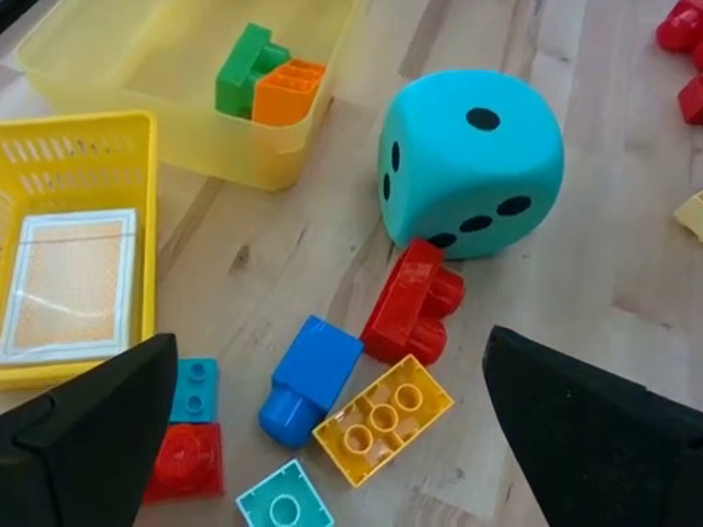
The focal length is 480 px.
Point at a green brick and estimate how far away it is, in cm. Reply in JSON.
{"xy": [245, 66], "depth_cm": 32.6}
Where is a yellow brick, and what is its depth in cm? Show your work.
Pixel: (381, 419)
Opposite edges: (332, 460), (434, 378)
Apparent span = √((434 − 332)² + (460 − 378)²) = 131 px
Real span ≈ 6.4 cm
Depth = focal length × real span ÷ apparent span = 480 × 6.4 ÷ 131 = 23.5 cm
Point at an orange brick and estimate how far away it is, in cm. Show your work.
Pixel: (292, 85)
Opposite edges: (255, 86), (312, 99)
Apparent span = √((312 − 255)² + (99 − 86)²) = 58 px
Real span ≈ 3.5 cm
Depth = focal length × real span ÷ apparent span = 480 × 3.5 ÷ 58 = 29.0 cm
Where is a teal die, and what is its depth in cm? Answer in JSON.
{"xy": [470, 161], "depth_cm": 22.7}
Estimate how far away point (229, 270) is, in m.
0.290
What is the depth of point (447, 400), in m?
0.231
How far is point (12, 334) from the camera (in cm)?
24.4
